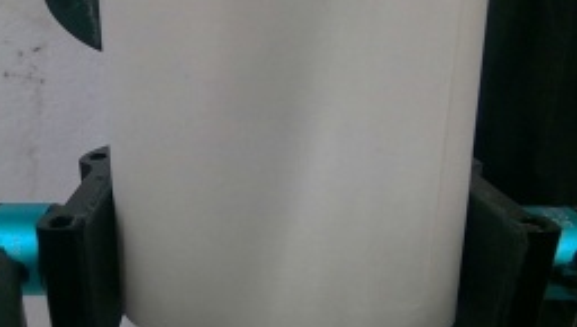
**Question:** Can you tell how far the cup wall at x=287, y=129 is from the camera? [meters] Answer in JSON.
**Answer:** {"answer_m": 0.068}

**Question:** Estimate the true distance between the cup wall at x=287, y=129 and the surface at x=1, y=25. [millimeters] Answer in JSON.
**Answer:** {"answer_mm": 144}

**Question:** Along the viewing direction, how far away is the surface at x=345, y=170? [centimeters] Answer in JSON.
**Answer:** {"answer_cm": 7.0}

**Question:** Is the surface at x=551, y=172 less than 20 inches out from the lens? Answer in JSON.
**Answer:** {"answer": true}

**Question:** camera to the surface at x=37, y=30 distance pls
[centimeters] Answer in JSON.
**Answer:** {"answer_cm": 16.4}

